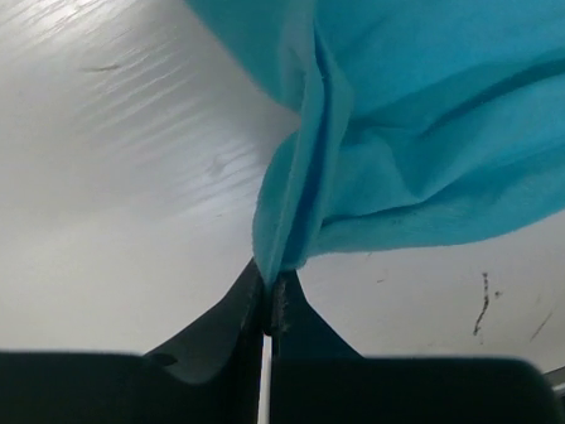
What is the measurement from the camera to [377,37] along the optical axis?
0.536 ft

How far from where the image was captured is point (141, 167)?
0.183 meters

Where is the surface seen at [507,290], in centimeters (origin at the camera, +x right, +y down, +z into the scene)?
(10.6, 3.7, 23.0)

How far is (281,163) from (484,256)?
0.106m

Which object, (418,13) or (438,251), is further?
(438,251)

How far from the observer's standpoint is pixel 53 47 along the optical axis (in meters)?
0.159

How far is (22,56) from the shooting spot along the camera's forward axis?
160 millimetres

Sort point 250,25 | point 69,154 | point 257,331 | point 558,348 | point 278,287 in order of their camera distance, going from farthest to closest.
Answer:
point 558,348
point 69,154
point 250,25
point 278,287
point 257,331

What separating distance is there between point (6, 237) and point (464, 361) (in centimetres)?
20.2

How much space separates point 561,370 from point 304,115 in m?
0.211

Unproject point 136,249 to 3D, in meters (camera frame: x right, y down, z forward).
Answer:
(-0.059, 0.015, 0.203)

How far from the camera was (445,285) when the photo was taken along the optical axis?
0.225 meters

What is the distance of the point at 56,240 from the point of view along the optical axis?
19.8 cm

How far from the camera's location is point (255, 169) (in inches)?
7.35

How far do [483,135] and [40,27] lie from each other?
15.2cm

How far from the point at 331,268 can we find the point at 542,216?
0.296ft

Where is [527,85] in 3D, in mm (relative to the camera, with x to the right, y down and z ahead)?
(85, -44, 170)

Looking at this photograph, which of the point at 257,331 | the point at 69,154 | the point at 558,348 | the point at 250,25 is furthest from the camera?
the point at 558,348

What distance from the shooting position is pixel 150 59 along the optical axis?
16.3cm

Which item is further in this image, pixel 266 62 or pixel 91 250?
pixel 91 250

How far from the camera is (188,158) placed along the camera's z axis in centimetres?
18.3

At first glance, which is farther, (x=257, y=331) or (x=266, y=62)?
(x=266, y=62)
